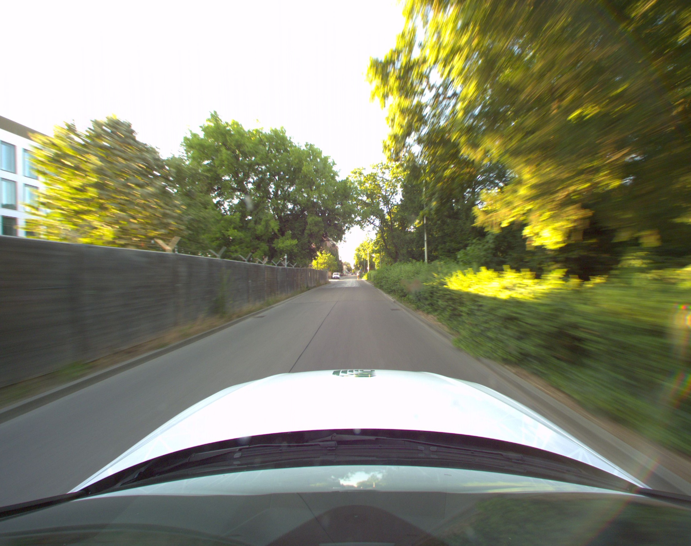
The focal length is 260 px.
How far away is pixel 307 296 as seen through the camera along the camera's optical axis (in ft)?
65.6

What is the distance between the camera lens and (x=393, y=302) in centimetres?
1355

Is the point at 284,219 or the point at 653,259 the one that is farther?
the point at 284,219

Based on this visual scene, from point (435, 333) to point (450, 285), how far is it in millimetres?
1292

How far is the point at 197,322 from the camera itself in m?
7.64

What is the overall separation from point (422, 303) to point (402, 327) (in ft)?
8.37

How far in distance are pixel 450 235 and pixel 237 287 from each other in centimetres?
1381

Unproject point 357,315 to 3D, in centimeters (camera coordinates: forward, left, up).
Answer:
(971, -27, -162)

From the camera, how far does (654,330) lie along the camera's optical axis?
201cm

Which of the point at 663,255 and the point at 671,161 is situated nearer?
the point at 671,161

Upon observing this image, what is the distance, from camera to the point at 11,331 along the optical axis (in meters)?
3.63

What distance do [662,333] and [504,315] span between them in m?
1.96

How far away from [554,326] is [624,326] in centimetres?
111

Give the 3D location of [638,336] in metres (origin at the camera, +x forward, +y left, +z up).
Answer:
(2.21, -2.46, -0.55)

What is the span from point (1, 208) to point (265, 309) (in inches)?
1395

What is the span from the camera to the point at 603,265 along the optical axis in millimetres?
7644

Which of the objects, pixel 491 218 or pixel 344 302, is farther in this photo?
pixel 344 302

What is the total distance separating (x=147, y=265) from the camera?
5.93 m

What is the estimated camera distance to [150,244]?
10284 millimetres

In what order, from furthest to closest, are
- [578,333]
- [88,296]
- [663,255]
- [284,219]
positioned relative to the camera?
[284,219], [663,255], [88,296], [578,333]

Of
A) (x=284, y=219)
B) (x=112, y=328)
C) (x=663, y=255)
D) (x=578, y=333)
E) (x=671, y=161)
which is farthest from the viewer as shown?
(x=284, y=219)

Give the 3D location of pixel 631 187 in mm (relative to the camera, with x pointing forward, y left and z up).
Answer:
(3492, -3795, 1120)

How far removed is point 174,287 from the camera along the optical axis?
6.87 metres
